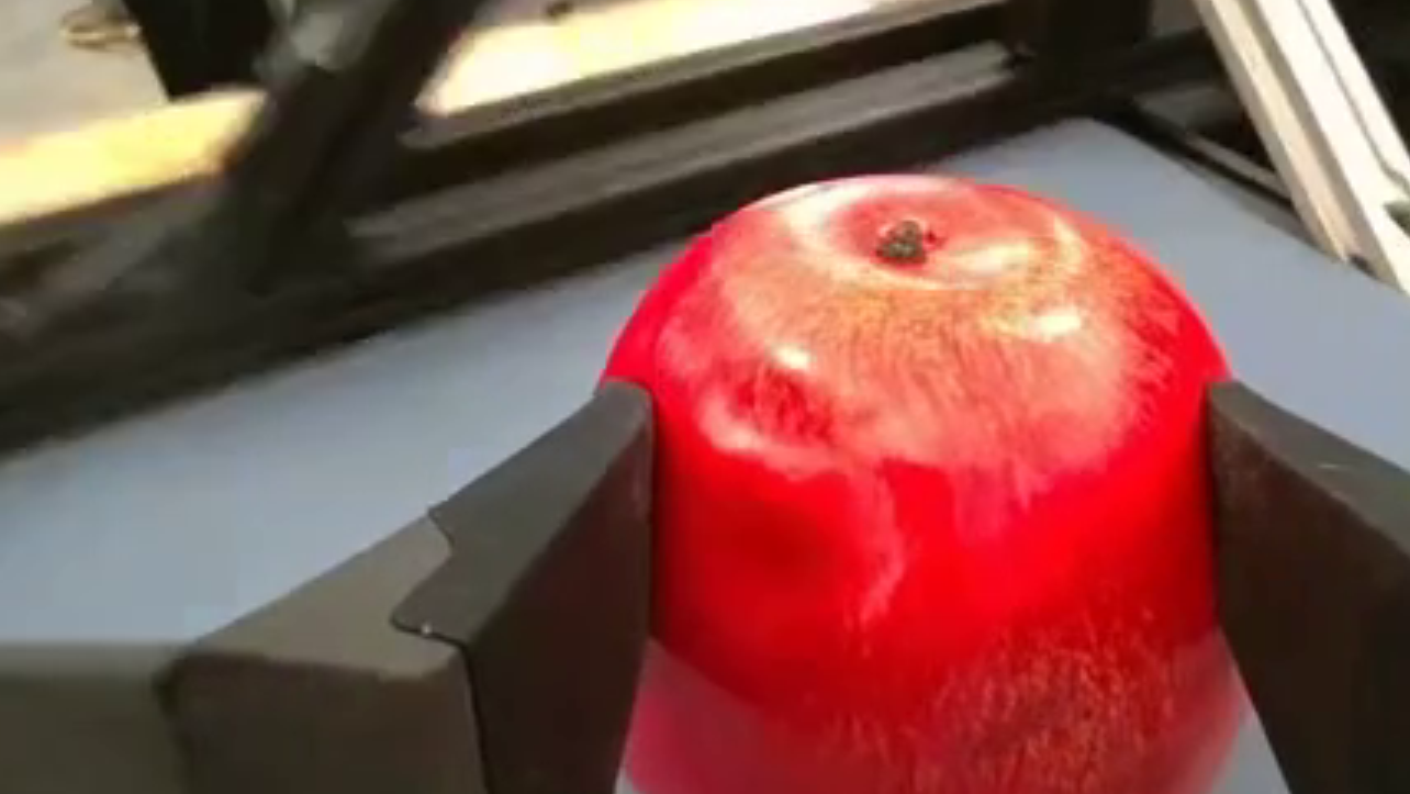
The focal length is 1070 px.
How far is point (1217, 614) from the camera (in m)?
0.096
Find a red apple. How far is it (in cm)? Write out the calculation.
Position in the image: (924, 364)
Opposite edges: (658, 527), (1204, 500)
Span in pixels = √((1204 - 658)² + (527 - 500)²) = 547 px
Physical span ≈ 4.9 cm
Depth = focal length · physical span / span in pixels = 1070 · 4.9 / 547 = 9.6 cm
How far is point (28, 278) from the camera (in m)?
0.240
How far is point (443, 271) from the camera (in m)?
0.243
